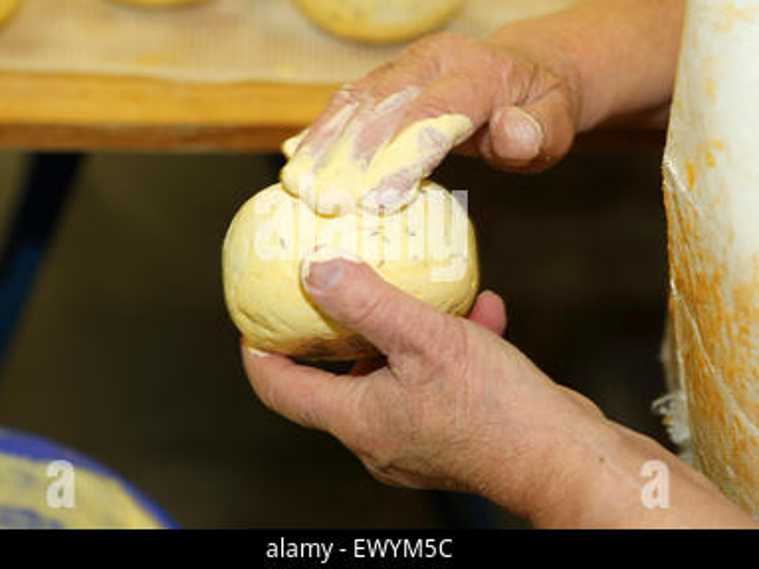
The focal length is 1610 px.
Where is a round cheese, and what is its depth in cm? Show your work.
Location: (361, 236)
Edge pixels: (224, 286), (474, 242)
Size in the image = √((474 - 224)² + (286 - 242)²) = 254 px
True size ≈ 10.5 cm
Depth = focal length · true size / size in the image = 1610 · 10.5 / 254 = 66.6 cm
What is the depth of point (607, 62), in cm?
75.7
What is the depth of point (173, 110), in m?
0.88
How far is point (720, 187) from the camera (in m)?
0.63
